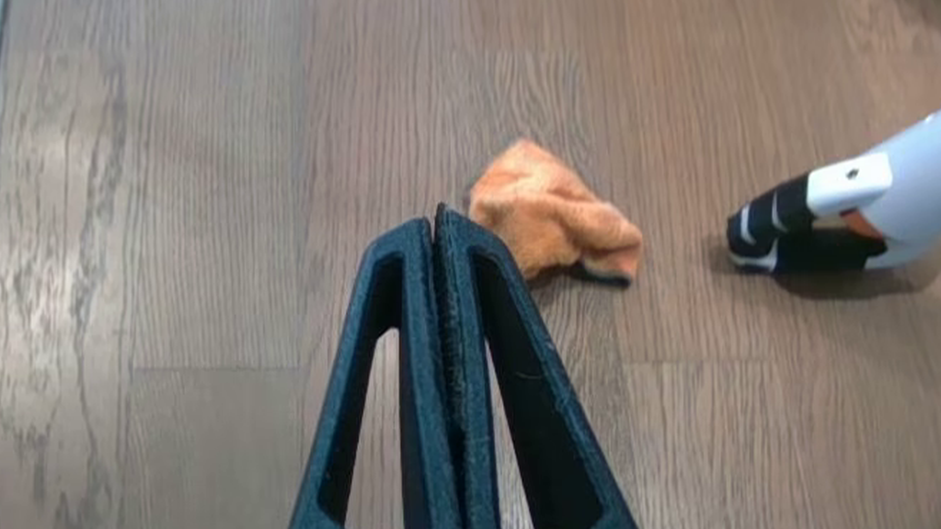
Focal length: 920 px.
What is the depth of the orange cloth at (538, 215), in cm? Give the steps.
True span ≈ 13.7 cm
Opposite edges: (486, 169), (614, 281)
Span in pixels = √((614 − 486)² + (281 − 169)²) = 170 px
Depth = focal length × true span / span in pixels = 920 × 13.7 / 170 = 74.1 cm
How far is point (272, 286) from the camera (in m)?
0.731
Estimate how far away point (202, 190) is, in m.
0.762
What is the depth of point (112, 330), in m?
0.713
